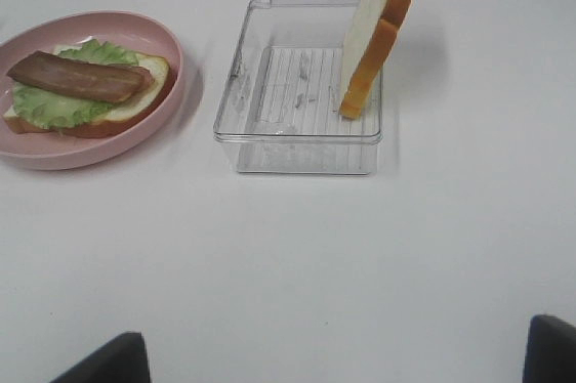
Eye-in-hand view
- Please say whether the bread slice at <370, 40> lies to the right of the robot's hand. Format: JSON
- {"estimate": true}
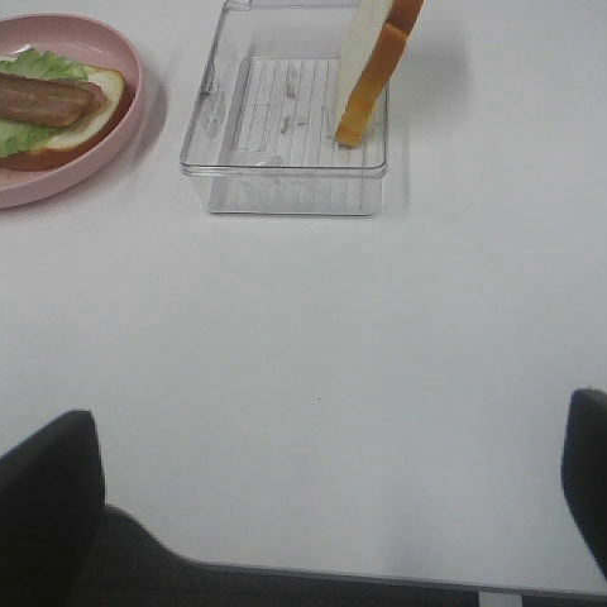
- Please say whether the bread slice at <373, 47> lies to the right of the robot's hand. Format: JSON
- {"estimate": true}
